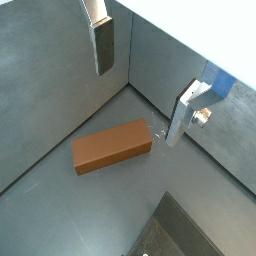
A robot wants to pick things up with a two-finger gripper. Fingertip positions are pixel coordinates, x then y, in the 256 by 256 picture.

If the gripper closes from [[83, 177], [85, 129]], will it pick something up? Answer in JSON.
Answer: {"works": false, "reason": "off_balance"}

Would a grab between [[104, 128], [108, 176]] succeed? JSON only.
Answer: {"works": true}

